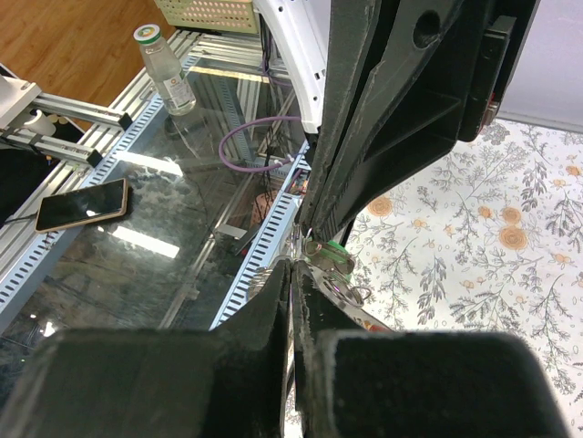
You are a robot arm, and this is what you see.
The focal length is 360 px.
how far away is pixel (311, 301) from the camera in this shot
The distance from the camera to pixel (311, 301) is 10 cm.

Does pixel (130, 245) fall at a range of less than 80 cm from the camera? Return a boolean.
true

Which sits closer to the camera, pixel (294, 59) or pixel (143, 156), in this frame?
Comparing pixel (294, 59) with pixel (143, 156), the nearer to the camera is pixel (294, 59).

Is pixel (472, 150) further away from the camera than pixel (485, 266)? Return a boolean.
true

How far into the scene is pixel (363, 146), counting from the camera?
The distance between the lens and pixel (363, 146) is 13 cm.

